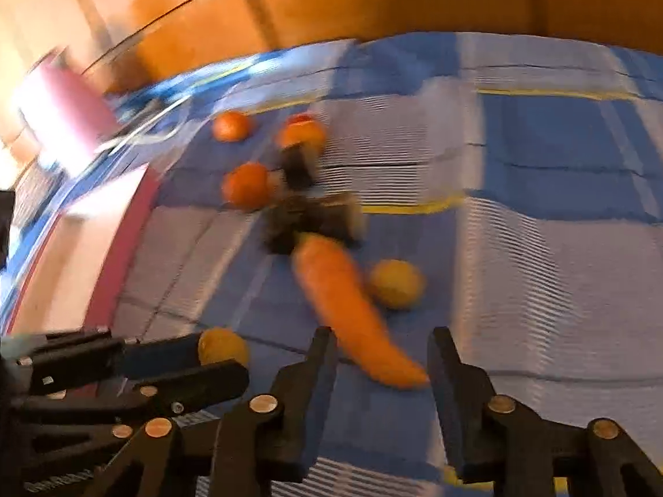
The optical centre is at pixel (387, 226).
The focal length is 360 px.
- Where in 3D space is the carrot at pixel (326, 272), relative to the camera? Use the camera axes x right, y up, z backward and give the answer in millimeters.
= (-29, -17, -184)
